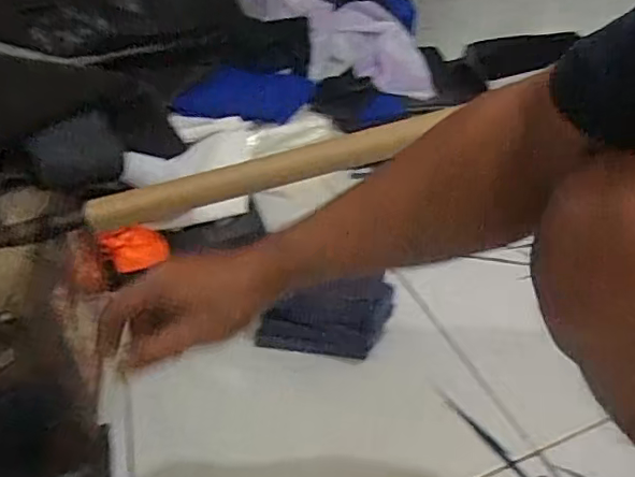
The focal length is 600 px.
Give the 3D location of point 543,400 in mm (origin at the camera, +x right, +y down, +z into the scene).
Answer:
(250, 178, 658)

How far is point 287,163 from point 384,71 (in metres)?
0.876

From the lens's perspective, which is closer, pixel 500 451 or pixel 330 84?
pixel 500 451

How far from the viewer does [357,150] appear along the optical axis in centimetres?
74.1

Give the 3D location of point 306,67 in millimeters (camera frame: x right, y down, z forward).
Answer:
(-25, -425, 1470)

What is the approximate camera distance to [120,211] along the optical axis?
71.1cm

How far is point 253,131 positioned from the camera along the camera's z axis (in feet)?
3.796

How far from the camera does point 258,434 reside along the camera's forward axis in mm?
700

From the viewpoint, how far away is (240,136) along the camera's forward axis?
1141 millimetres

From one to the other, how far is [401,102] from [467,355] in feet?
2.875

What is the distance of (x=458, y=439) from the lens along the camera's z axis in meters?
0.649

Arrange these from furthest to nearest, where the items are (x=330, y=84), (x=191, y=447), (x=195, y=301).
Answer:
(x=330, y=84) > (x=191, y=447) > (x=195, y=301)

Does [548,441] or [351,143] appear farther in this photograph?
[351,143]

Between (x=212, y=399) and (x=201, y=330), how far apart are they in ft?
1.038

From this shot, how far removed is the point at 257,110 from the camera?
4.714 feet

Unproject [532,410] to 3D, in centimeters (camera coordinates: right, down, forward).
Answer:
(23.6, 18.8, 65.3)

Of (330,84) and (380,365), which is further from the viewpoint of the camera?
(330,84)

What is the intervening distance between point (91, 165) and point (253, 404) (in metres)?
0.425

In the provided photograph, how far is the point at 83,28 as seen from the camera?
1.334 m

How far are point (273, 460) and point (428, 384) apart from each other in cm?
19.5

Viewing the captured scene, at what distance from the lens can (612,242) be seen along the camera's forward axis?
25.7 cm

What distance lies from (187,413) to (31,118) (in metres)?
0.446

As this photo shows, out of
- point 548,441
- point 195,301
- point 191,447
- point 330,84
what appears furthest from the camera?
point 330,84
